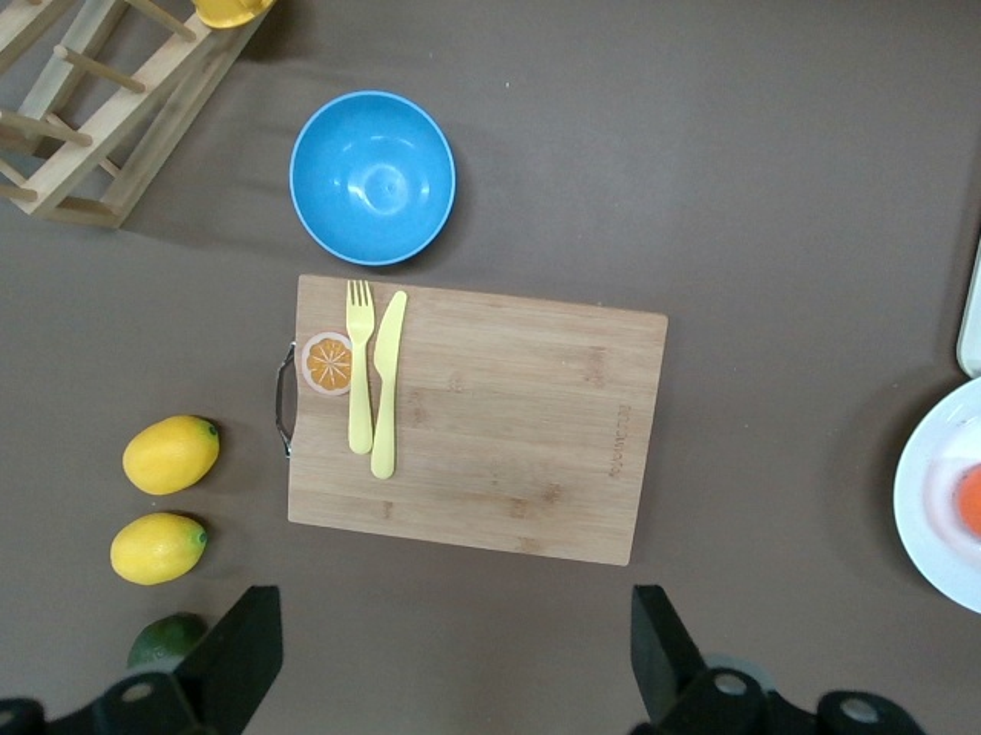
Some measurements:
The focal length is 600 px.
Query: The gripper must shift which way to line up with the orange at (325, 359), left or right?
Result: Left.
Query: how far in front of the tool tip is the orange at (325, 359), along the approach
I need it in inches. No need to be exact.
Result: Roughly 15 inches.
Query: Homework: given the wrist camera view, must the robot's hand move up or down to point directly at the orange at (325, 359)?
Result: Up.
